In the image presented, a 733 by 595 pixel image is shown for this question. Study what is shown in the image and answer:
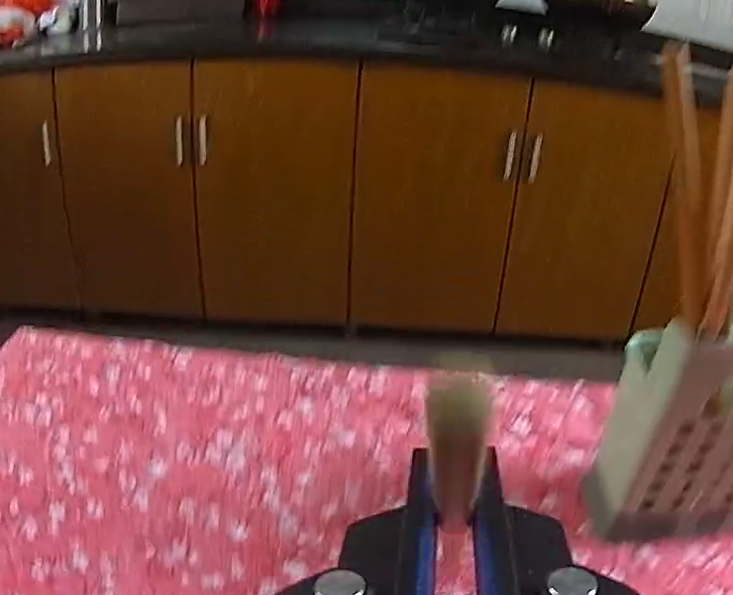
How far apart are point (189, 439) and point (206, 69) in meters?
1.12

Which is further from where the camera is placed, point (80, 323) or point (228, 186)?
point (80, 323)

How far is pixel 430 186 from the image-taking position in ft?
4.58

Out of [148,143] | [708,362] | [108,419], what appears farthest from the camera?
[148,143]

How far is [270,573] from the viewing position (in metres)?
0.28

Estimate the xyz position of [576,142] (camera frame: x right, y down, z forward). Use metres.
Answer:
(0.478, -0.365, 1.318)

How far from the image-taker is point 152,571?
11.00 inches

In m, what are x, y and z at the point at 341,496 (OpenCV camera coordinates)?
(-0.016, 0.113, 0.335)

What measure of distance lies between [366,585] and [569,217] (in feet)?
4.72

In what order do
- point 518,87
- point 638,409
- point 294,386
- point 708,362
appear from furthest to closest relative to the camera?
point 518,87 → point 294,386 → point 638,409 → point 708,362

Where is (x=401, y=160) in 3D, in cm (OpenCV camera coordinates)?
(7.6, -31.2, 136.9)

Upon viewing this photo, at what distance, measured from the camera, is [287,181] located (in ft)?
4.61

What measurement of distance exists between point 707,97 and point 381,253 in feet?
2.92

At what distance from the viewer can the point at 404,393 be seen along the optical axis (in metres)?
0.42

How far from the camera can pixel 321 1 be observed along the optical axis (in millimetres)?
1701

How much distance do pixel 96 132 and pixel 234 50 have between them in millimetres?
403

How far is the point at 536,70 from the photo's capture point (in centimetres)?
125.0

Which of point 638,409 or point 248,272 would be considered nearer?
point 638,409

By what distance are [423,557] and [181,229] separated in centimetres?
148.0

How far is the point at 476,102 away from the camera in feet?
4.25

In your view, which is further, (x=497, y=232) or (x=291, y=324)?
(x=291, y=324)

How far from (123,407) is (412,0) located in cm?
135.8

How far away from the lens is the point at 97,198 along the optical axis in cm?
144.1
